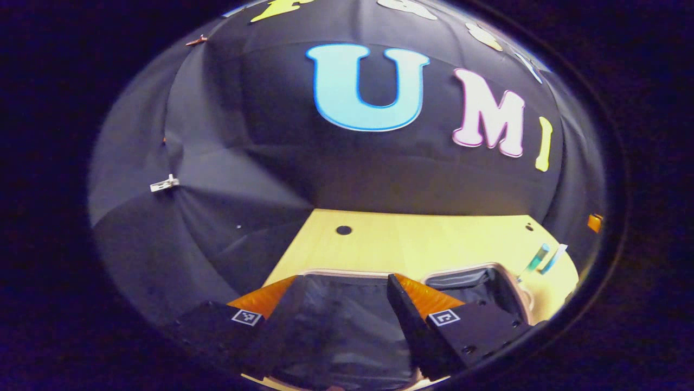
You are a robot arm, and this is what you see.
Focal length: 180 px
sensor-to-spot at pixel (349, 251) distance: 46 cm
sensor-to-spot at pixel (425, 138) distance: 43 cm
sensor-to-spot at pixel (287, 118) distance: 42 cm
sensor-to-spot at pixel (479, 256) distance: 39 cm
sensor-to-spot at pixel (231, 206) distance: 47 cm
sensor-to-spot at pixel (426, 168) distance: 48 cm
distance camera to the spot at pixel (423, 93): 35 cm
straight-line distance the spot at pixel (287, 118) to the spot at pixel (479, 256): 72 cm
